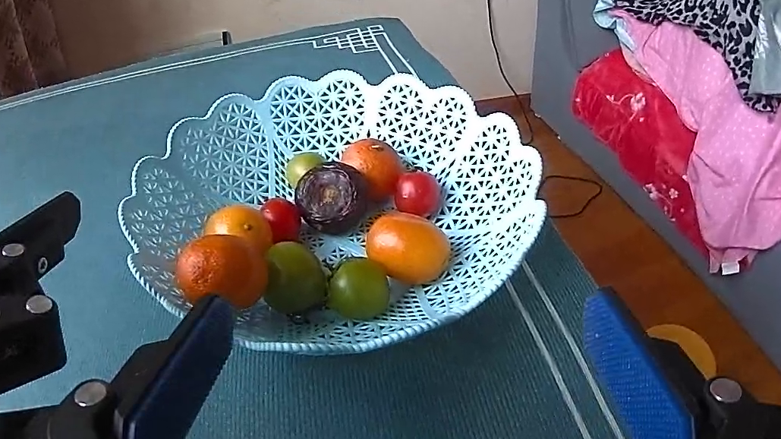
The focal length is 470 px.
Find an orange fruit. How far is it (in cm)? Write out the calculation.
Pixel: (410, 247)
Endpoints: (367, 232), (447, 263)
Apparent span = √((447 − 367)² + (263 − 232)²) = 86 px
Actual span ≈ 4.2 cm
Depth = focal length × actual span / apparent span = 470 × 4.2 / 86 = 23.0 cm
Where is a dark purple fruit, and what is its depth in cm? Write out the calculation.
Pixel: (329, 195)
Endpoints: (295, 196), (366, 199)
Apparent span = √((366 − 295)² + (199 − 196)²) = 71 px
Actual span ≈ 4.0 cm
Depth = focal length × actual span / apparent span = 470 × 4.0 / 71 = 26.5 cm
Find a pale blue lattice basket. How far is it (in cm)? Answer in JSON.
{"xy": [228, 154], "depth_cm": 28.6}
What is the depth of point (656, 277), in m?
1.10
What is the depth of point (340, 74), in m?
0.32
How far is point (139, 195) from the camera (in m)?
0.21
